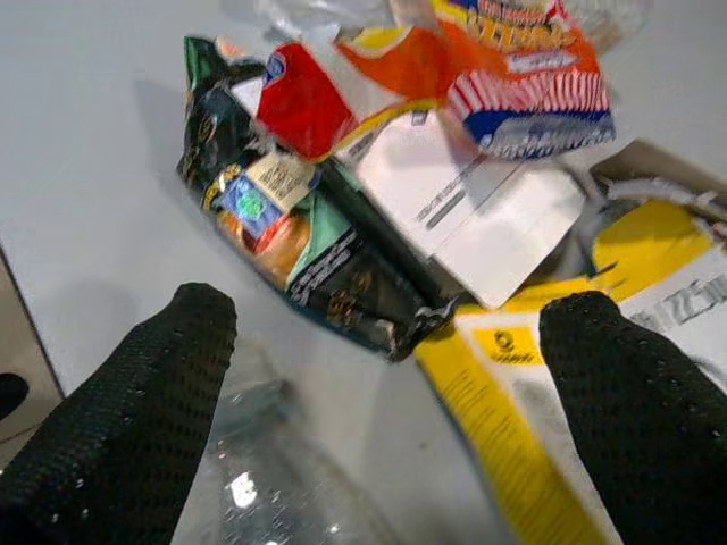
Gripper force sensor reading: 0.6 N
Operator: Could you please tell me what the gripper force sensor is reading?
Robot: The gripper force sensor is reading 0.6 N.
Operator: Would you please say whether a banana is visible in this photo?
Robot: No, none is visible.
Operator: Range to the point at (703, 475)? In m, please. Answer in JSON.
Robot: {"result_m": 0.057}
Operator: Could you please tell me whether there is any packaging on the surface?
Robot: Yes, there is.
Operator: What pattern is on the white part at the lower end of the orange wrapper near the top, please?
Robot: Red stripes.
